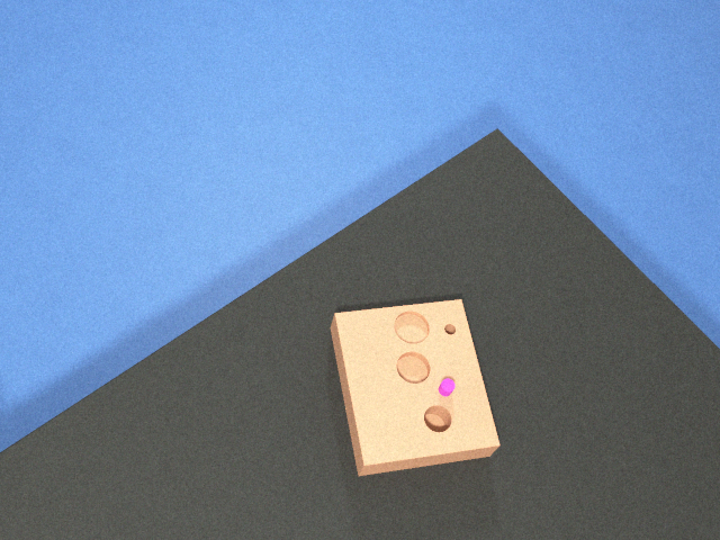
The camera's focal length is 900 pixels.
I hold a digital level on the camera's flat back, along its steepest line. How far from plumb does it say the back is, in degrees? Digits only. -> 61
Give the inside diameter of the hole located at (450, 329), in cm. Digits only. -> 1.1
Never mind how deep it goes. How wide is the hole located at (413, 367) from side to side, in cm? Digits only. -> 3.3
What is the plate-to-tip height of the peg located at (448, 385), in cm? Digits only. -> 1.3
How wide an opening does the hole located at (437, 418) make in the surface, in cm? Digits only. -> 2.7
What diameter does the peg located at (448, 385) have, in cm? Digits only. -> 1.3
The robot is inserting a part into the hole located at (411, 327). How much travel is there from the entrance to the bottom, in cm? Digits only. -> 0.7
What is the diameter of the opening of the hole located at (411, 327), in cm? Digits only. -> 3.5
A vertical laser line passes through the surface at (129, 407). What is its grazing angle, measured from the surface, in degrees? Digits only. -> 90
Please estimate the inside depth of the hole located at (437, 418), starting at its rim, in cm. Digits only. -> 2.5
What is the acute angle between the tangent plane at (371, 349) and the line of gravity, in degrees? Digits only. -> 90
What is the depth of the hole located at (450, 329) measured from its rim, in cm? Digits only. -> 1.6
